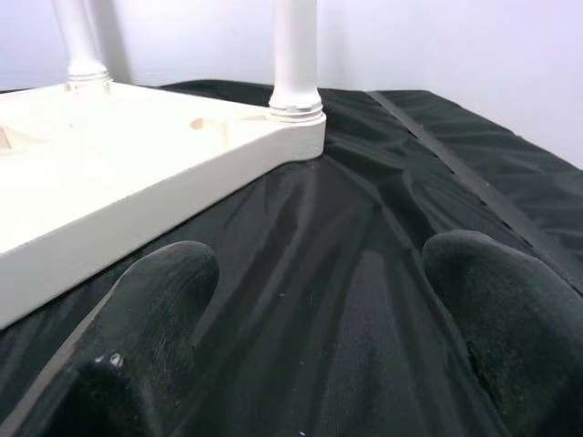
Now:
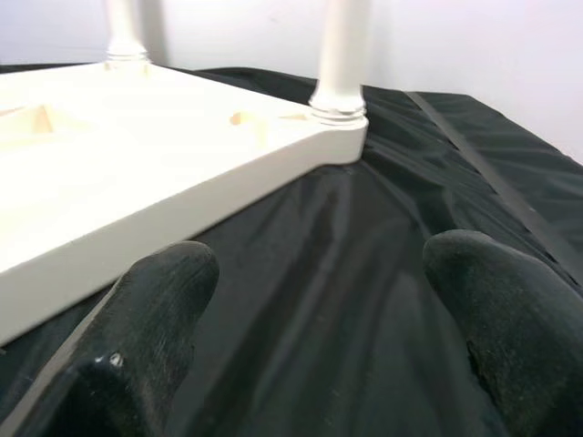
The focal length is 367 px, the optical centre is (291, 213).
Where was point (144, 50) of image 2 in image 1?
[104, 69]
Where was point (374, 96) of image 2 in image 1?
[336, 97]
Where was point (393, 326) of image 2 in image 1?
[358, 299]
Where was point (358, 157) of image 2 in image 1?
[320, 152]
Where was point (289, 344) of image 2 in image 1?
[255, 325]
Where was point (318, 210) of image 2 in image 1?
[283, 202]
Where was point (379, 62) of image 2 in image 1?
[337, 65]
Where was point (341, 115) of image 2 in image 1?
[298, 112]
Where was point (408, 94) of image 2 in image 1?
[369, 93]
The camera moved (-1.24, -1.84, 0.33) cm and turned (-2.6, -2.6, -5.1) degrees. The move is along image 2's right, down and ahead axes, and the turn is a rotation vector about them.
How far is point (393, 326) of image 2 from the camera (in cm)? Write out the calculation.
Match in image 1: (358, 299)
Lens distortion: small
Corrected for the turn = (358, 299) rotated by (2.6, 2.6, 5.1) degrees = (367, 289)
Parallax in y = 289 - 326 = -37 px
Pixels from centre = 289 - 213 = 76 px
Depth = (focal length * move down - pixels from centre * move ahead) / parallax = (367 * (-1.84) - 76 * 0.33) / (-37) = (-675.28 - 25.08) / (-37) = -700.36 / (-37) = 18.9 cm
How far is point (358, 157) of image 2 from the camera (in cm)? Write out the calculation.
Match in image 1: (320, 152)
Lens distortion: small
Corrected for the turn = (320, 152) rotated by (2.6, 2.6, 5.1) degrees = (343, 138)
Parallax in y = 138 - 157 = -19 px
Pixels from centre = 138 - 213 = -75 px
Depth = (focal length * move down - pixels from centre * move ahead) / parallax = (367 * (-1.84) - (-75) * 0.33) / (-19) = (-675.28 - (-24.75)) / (-19) = -650.53 / (-19) = 34.2 cm
